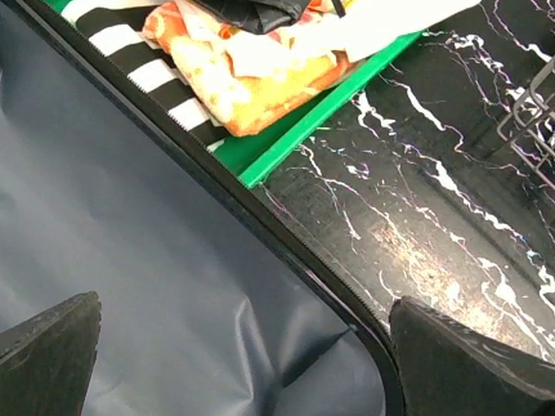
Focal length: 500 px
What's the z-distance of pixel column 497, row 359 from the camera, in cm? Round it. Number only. 10
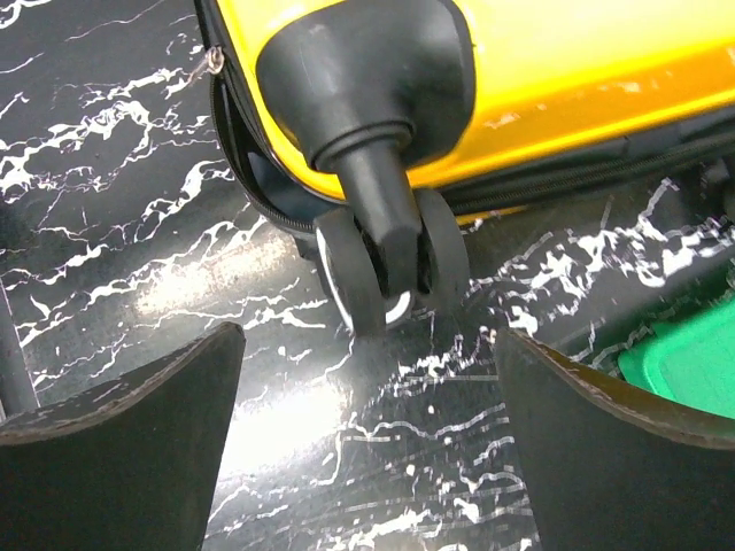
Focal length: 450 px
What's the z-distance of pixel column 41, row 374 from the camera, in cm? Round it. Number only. 36
